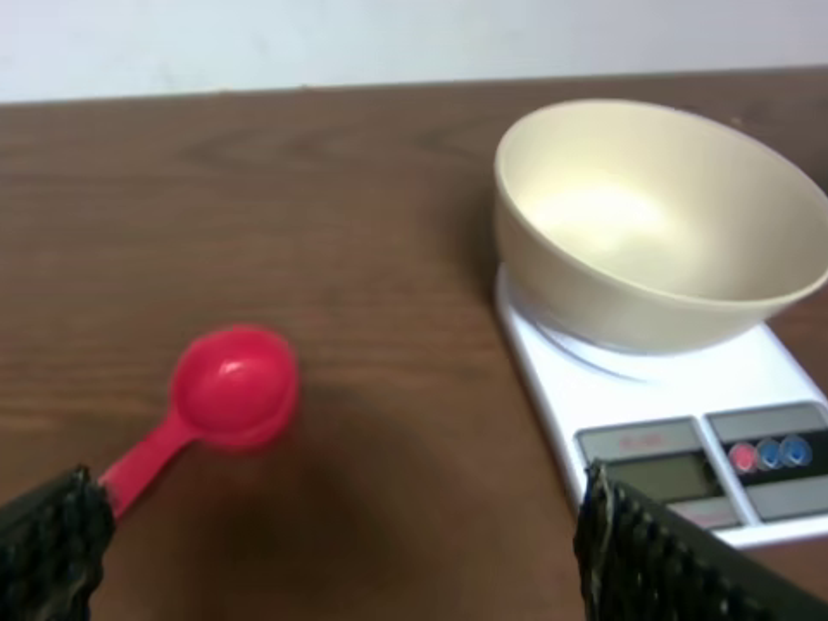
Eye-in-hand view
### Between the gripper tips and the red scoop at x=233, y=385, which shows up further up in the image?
the red scoop at x=233, y=385

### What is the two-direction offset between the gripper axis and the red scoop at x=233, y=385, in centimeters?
left: 6.2, then down: 9.9

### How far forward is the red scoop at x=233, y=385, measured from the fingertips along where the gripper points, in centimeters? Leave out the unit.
18.7

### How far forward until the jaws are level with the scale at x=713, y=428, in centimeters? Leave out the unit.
15.9

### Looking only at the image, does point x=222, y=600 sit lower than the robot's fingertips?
yes

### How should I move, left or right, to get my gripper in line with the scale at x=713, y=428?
right

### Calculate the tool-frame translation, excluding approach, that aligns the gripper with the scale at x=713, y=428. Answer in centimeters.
right: 18.8, then down: 10.7

